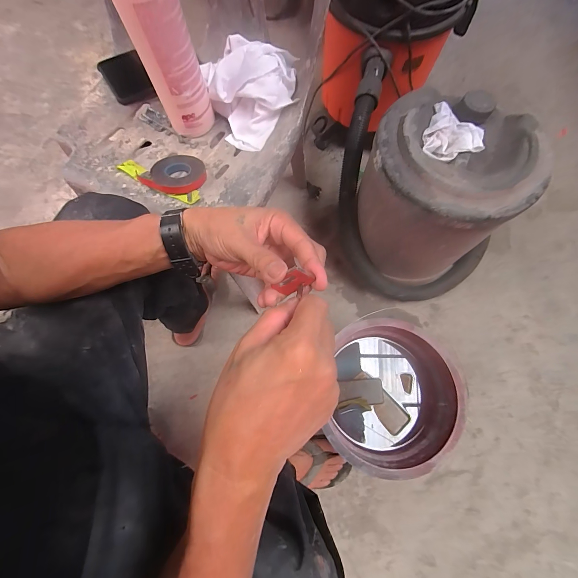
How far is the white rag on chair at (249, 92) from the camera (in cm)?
49.0
